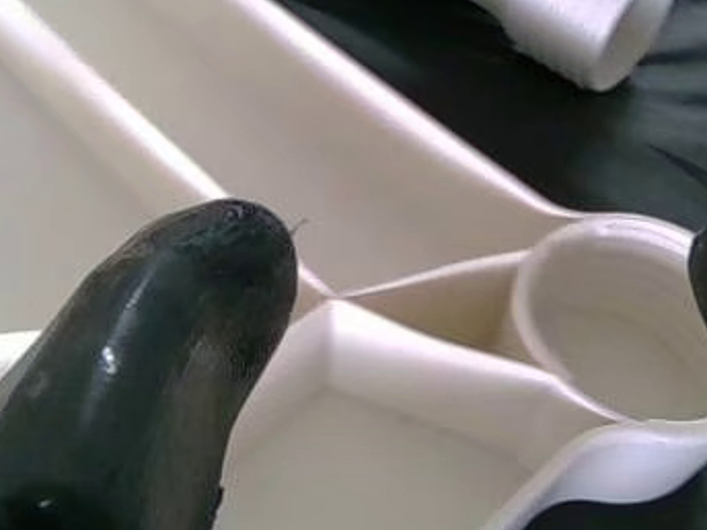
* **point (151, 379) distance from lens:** 7 cm
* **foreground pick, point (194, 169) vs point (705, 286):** Point (705, 286)
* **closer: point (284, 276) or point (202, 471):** Point (202, 471)
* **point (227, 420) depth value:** 9 cm
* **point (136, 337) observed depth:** 7 cm
